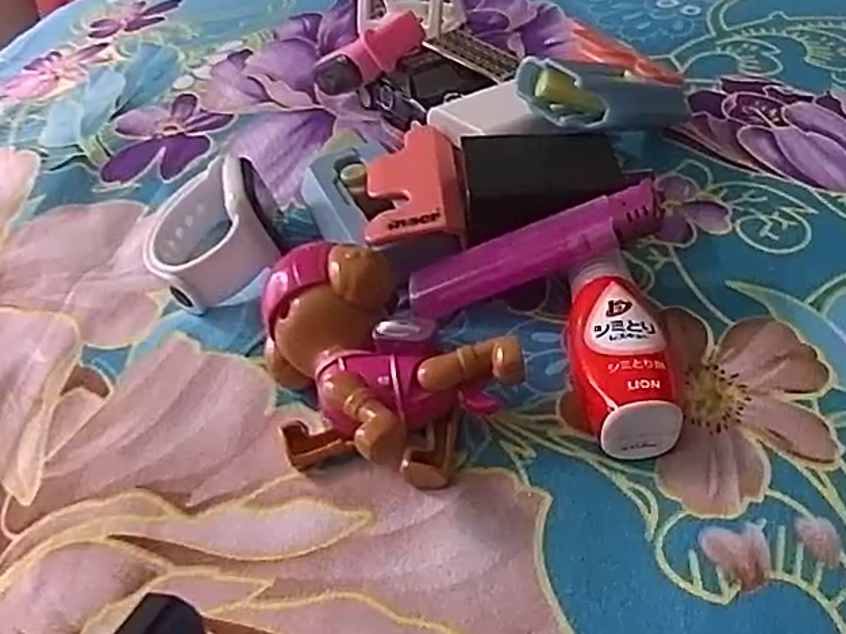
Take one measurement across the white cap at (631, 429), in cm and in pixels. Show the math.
Actual size ≈ 2.2 cm
Endpoints: (599, 429), (683, 429)
Size in pixels = 683 - 599 = 84 px
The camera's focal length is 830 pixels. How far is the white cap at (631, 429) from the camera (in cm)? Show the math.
Distance = focal length · actual size / size in pixels = 830 · 2.2 / 84 = 21.7 cm
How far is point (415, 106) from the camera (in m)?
0.330
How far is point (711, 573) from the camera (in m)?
0.187
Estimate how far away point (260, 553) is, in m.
0.201
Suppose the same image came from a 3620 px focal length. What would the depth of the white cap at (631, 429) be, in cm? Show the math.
Distance = focal length · actual size / size in pixels = 3620 · 2.2 / 84 = 94.8 cm
